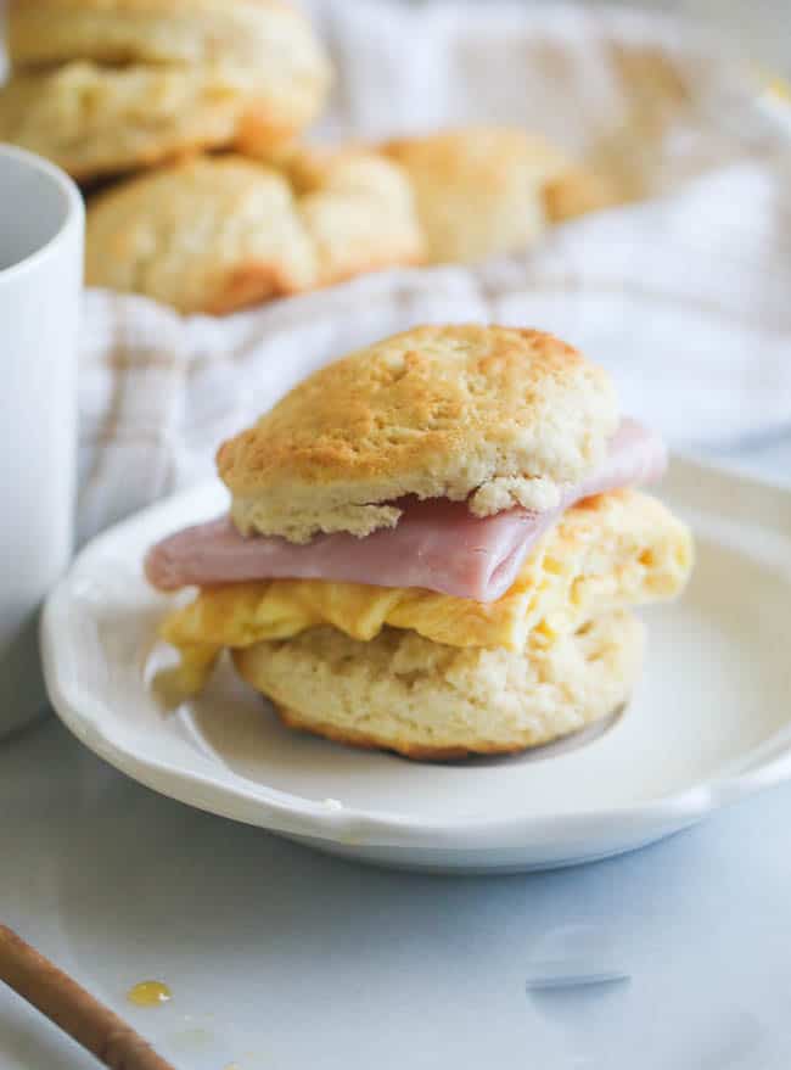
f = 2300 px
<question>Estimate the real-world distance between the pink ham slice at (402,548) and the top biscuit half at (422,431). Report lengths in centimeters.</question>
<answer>2.1 cm</answer>
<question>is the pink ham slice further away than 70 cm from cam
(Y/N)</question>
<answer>N</answer>
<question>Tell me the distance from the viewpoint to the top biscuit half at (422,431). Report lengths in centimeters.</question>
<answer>40.6 cm</answer>
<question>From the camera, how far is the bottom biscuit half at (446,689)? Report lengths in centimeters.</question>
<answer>41.3 cm</answer>
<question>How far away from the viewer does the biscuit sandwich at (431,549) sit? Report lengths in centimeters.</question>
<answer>40.7 cm</answer>
